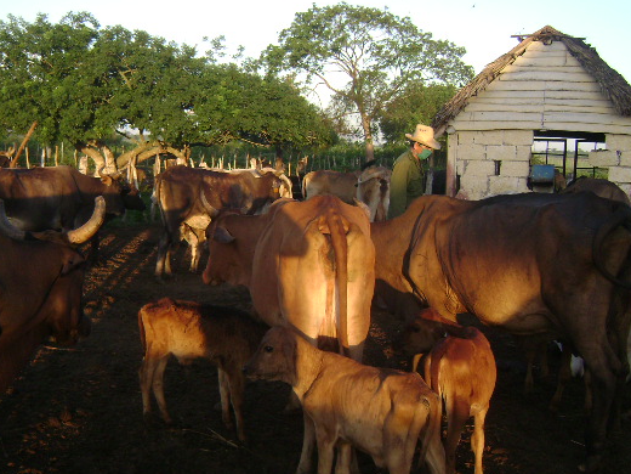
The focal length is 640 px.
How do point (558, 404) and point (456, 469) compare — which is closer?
point (456, 469)

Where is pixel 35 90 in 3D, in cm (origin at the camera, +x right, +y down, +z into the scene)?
(-1089, -569, 2521)

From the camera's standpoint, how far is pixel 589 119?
1334 centimetres

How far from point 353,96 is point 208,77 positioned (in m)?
17.7

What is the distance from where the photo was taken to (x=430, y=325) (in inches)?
206

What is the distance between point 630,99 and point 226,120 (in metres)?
17.3

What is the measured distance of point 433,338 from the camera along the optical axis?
519cm

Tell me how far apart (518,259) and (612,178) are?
29.8 ft

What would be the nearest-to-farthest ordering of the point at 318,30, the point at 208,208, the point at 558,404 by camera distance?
the point at 558,404 < the point at 208,208 < the point at 318,30

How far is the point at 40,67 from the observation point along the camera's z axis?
1015 inches

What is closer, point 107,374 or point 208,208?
point 107,374

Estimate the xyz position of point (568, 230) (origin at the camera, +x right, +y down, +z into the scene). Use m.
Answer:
(2.05, -0.05, 5.11)

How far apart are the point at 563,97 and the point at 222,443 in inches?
444

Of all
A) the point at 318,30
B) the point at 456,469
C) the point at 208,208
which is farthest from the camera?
the point at 318,30

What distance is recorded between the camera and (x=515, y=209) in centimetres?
569

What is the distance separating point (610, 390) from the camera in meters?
5.00

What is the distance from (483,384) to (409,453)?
1083 millimetres

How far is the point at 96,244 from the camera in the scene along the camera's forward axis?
12.6 metres

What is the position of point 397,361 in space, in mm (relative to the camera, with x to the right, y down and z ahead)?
(970, 1472, 7497)

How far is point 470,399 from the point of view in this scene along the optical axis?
453cm

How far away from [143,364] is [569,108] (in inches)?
438

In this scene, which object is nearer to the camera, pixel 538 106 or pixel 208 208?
pixel 208 208

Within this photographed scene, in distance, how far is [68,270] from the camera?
5386mm
